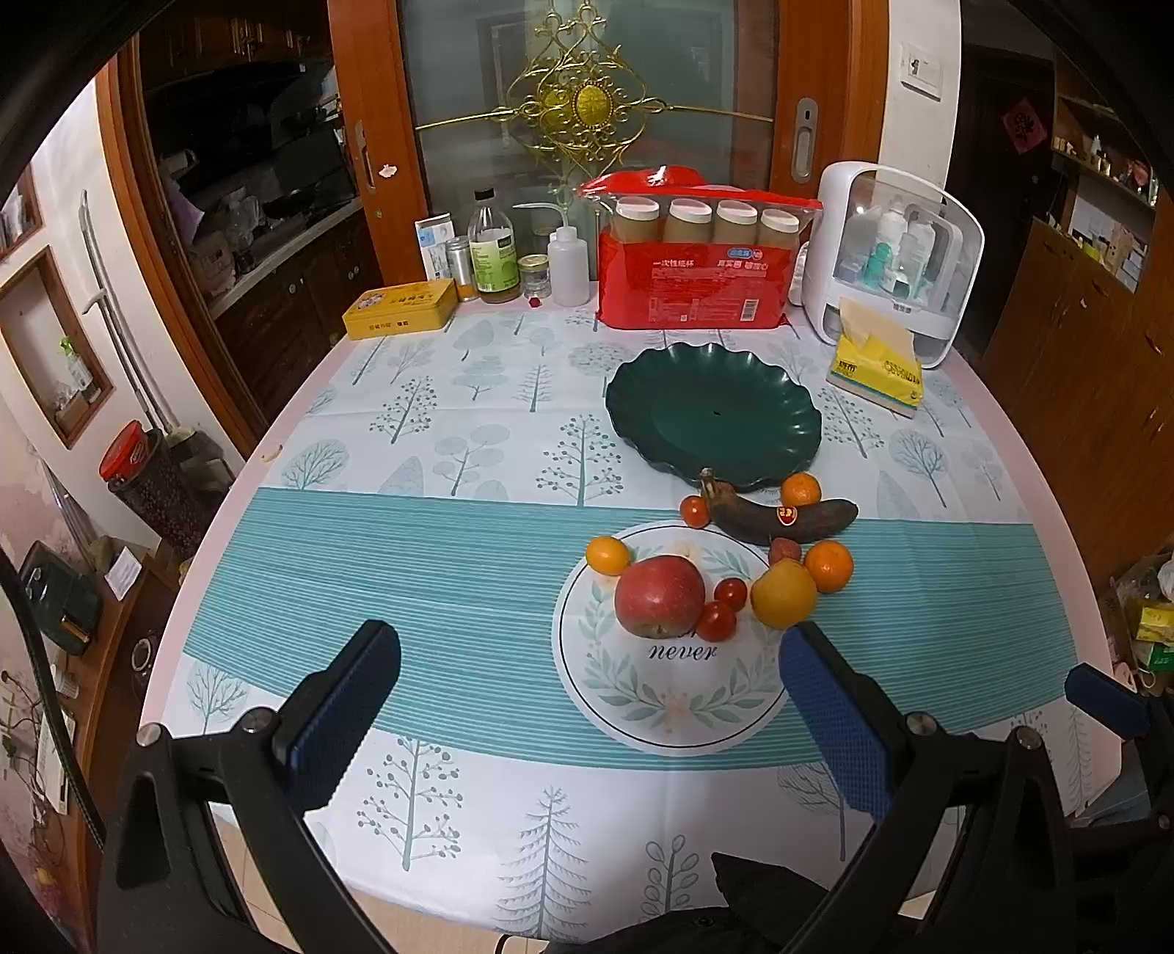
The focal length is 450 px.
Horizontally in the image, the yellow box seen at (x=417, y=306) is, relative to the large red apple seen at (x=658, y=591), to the left.
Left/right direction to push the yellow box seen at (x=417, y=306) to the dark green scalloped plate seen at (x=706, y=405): right.
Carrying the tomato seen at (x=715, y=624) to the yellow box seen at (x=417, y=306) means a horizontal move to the left in the frame.
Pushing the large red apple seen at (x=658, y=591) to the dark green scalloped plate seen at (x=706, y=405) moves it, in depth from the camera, farther
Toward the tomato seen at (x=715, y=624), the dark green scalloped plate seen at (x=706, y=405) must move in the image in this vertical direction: down.
